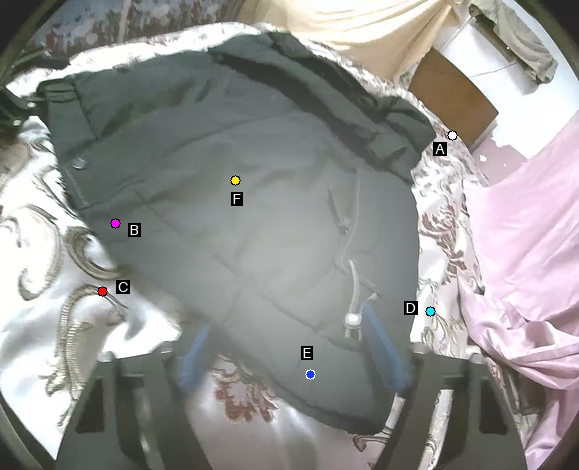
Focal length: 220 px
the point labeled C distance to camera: 8.2 cm
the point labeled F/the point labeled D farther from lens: the point labeled D
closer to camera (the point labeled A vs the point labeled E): the point labeled E
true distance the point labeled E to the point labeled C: 11.4 cm
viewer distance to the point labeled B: 8.8 cm
